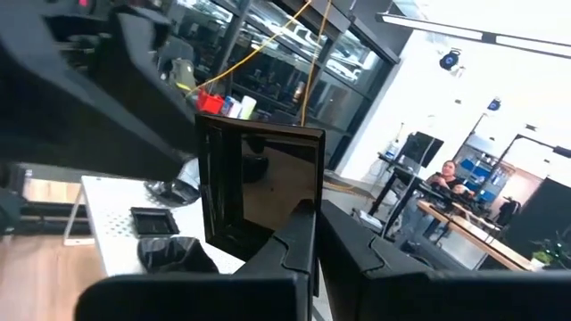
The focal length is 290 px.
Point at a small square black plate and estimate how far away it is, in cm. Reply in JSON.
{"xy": [155, 224], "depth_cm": 43.8}
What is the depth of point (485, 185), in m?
3.513
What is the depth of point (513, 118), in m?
4.161
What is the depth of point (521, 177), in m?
3.350
